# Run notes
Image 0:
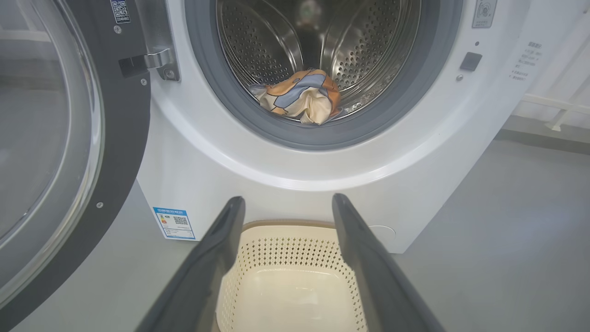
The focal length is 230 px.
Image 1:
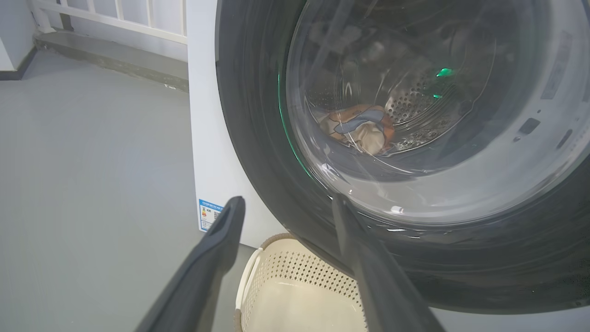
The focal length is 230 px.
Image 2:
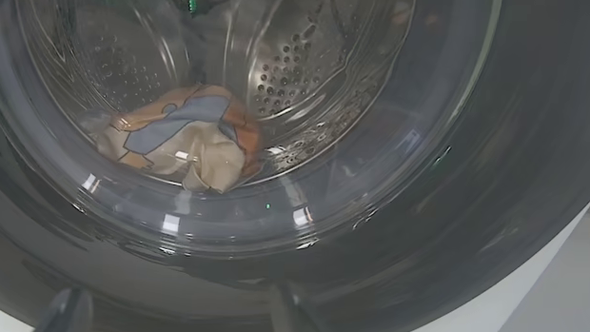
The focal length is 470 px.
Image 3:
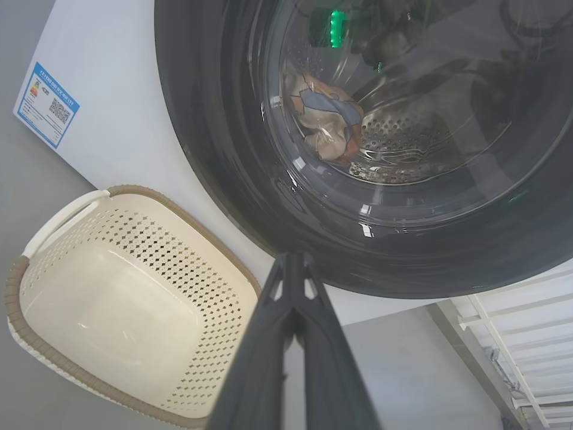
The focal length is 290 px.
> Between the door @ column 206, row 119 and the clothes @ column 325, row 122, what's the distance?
That's roughly 16.1 centimetres.
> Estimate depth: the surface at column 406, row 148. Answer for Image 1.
That's 39.4 centimetres.
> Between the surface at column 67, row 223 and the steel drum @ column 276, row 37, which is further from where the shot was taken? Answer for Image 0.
I'd go with the steel drum @ column 276, row 37.
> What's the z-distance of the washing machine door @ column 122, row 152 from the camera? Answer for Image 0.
I'd estimate 23.7 centimetres.
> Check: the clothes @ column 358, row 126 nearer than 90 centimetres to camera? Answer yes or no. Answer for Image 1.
yes
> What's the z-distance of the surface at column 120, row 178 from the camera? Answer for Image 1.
Roughly 60.6 centimetres.
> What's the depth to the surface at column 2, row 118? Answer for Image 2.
Depth: 25.9 centimetres.
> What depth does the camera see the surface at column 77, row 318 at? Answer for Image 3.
About 38.2 centimetres from the camera.
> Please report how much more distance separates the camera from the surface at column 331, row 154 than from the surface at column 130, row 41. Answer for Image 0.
About 15.9 centimetres.
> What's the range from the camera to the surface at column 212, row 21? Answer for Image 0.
The surface at column 212, row 21 sits about 25.3 centimetres away.
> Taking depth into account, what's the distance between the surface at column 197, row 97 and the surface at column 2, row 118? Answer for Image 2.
Roughly 15.8 centimetres.
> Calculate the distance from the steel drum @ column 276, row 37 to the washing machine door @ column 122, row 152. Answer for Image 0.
The distance is about 42.5 centimetres.
